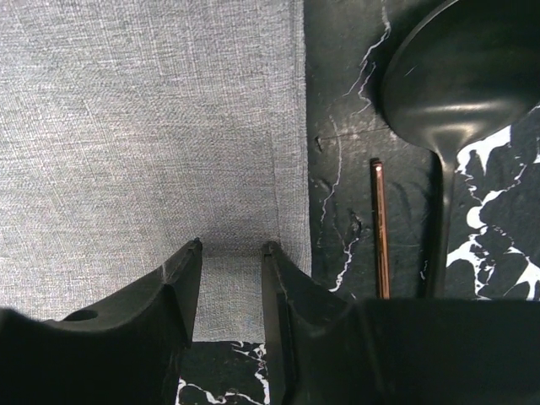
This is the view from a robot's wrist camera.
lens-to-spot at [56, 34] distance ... 0.115 m
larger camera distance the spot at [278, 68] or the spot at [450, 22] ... The spot at [278, 68]
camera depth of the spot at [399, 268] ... 0.156 m
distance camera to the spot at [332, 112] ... 0.127 m
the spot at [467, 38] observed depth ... 0.098 m
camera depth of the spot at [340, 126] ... 0.129 m
